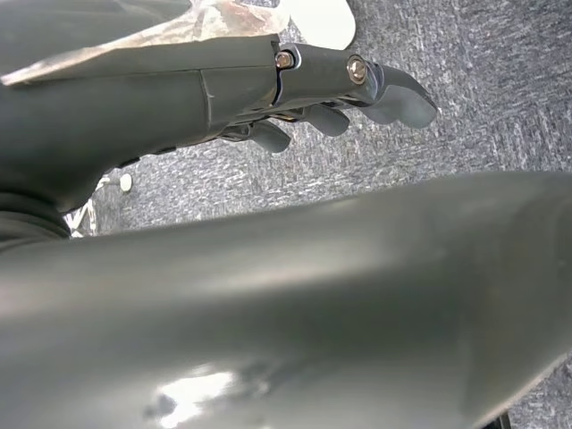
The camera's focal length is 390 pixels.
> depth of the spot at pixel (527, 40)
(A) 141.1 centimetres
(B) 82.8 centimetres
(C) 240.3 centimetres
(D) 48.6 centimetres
D
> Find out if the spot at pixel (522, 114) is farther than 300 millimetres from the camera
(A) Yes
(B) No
A
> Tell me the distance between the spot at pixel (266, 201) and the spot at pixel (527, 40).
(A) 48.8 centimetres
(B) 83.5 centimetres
A
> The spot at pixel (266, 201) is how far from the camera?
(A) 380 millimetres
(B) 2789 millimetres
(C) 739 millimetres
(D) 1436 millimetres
C
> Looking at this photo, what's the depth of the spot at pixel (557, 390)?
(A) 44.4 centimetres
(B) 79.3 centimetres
A
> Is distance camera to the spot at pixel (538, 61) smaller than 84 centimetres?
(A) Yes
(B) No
A
